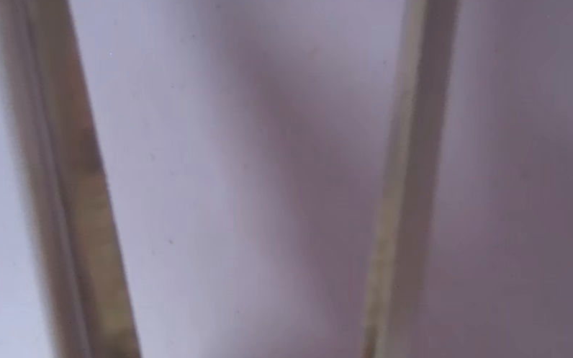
Q: Distance of the spot at pixel (244, 106) relative to the spot at pixel (343, 11) (inches)? Answer in JSON.
A: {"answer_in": 1}
Q: Distance of the spot at pixel (551, 234) from the lens (inches)? Answer in JSON.
A: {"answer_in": 4}
Q: Give me the depth of the spot at pixel (182, 5). I need it in inches. Answer in JSON.
A: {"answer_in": 4}
Q: From this vantage point, how far off is the spot at pixel (527, 14) (inches)? Answer in JSON.
A: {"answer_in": 4}
Q: Give the depth of the spot at pixel (244, 106) relative to the camera. I need it in inches. Answer in JSON.
A: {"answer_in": 4}
Q: Can you tell how far the spot at pixel (343, 11) is from the camera (inches)? Answer in JSON.
A: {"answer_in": 4}
